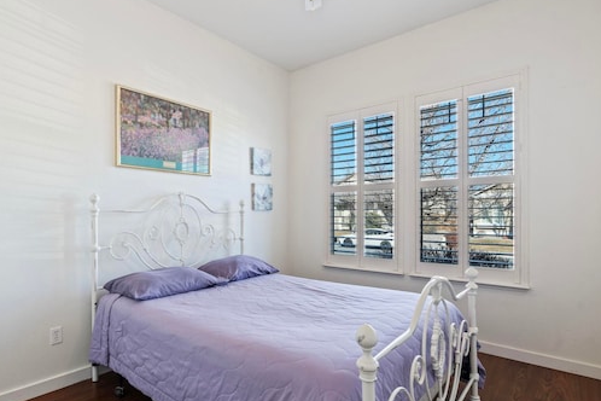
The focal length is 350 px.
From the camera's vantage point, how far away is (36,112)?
207 centimetres

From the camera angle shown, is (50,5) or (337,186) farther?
(337,186)

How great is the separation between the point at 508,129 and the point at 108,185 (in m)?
3.11

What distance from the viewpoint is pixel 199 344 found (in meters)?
1.55

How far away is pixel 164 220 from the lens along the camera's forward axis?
2.77 m

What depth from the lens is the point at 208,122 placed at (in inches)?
124

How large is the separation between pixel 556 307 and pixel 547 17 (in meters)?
2.14

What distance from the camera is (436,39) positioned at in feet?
10.7

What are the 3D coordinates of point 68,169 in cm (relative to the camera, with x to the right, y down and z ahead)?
(-157, -21, 220)

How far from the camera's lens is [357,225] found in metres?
3.62

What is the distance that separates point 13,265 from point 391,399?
2.20 metres

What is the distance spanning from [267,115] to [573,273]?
3.01 metres

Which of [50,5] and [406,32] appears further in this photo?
[406,32]

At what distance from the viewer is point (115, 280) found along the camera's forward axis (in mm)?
2253

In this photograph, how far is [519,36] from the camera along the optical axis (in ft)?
9.62

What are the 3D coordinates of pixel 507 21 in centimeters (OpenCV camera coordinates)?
(160, -139, 298)

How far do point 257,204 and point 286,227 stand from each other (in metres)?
0.57

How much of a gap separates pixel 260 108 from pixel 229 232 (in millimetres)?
1402

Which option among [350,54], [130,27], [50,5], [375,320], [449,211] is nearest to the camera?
[375,320]

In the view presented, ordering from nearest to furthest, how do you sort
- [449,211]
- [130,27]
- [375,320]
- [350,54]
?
[375,320], [130,27], [449,211], [350,54]

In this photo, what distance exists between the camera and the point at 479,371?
2.20 m

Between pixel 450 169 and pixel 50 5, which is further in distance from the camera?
pixel 450 169

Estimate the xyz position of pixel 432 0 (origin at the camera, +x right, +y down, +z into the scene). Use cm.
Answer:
(102, -157, 296)
